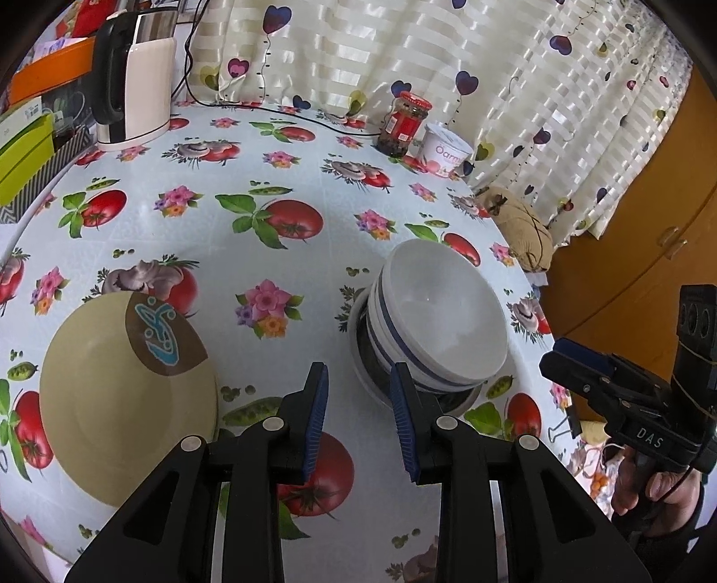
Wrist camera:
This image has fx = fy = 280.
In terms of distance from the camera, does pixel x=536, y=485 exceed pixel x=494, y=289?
no

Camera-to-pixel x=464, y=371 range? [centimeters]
15.0 cm

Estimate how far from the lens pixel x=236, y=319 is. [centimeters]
20.9 cm

